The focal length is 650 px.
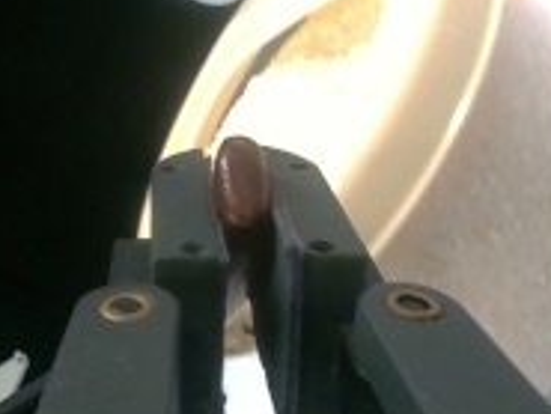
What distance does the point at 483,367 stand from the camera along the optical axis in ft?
0.21

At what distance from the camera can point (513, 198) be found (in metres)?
0.21

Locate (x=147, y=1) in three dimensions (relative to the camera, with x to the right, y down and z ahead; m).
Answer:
(-0.259, -0.418, 1.270)

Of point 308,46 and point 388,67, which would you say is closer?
point 388,67

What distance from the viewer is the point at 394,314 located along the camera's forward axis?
0.239ft

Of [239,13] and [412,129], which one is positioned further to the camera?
[239,13]

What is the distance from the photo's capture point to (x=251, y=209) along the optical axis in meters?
0.09

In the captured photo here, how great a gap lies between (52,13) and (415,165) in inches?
45.35

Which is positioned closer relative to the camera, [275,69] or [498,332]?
[498,332]

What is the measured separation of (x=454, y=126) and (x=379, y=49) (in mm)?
32

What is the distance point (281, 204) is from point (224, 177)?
0.40 inches

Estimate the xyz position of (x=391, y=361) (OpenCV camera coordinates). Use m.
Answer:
(0.011, 0.015, 0.065)

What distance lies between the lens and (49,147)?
1.18 m

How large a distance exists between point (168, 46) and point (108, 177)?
0.975ft

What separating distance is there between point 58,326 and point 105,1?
2.099 feet

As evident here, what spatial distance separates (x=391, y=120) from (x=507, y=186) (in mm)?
49

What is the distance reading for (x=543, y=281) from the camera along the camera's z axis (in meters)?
0.22

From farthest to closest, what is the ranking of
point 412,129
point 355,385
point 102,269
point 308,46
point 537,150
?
point 102,269 > point 308,46 > point 537,150 > point 412,129 > point 355,385

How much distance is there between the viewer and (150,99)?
50.45 inches

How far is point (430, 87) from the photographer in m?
0.18

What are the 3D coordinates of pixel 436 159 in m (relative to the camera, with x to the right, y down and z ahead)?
(0.042, -0.013, 0.182)

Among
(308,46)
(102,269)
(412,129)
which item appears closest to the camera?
(412,129)

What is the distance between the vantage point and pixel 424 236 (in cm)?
20.3
